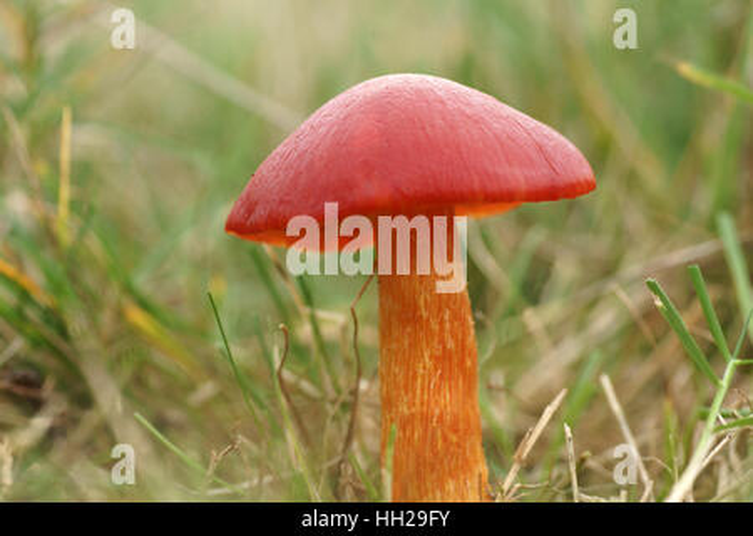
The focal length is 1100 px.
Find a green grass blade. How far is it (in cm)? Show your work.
Position in the image: (235, 365)
Edges: (206, 293), (260, 426)
Apparent size = √((260 − 206)² + (426 − 293)²) = 144 px
Actual size ≈ 2.0 cm
Distance = focal length × actual size / apparent size = 1100 × 2.0 / 144 = 15.3 cm
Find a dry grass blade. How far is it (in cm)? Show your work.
Position in the image: (357, 377)
Edges: (340, 474), (372, 273)
Apparent size = √((372 − 340)² + (474 − 273)²) = 204 px
Actual size ≈ 2.8 cm
Distance = focal length × actual size / apparent size = 1100 × 2.8 / 204 = 15.1 cm
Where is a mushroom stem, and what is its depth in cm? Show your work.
Position in the image: (429, 391)
Edges: (412, 270), (442, 498)
Apparent size = √((442 − 412)² + (498 − 270)²) = 230 px
Actual size ≈ 3.0 cm
Distance = focal length × actual size / apparent size = 1100 × 3.0 / 230 = 14.3 cm
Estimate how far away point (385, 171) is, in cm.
12.4
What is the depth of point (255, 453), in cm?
16.2
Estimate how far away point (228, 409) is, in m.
0.19
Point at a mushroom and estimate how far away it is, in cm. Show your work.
Position in the image: (417, 178)
Edges: (400, 74), (440, 499)
Apparent size = √((440 − 400)² + (499 − 74)²) = 427 px
Actual size ≈ 5.1 cm
Distance = focal length × actual size / apparent size = 1100 × 5.1 / 427 = 13.1 cm
